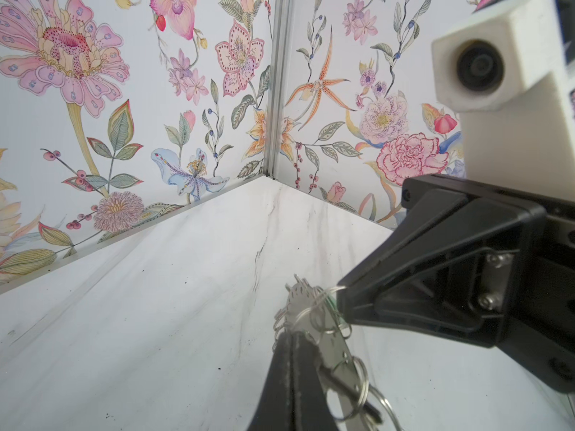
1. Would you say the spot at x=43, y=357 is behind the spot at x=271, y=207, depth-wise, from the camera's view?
Nope
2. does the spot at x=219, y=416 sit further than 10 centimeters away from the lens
Yep
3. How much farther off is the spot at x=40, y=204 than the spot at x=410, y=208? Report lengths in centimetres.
Compared with the spot at x=410, y=208, the spot at x=40, y=204 is farther from the lens by 22.6 centimeters.
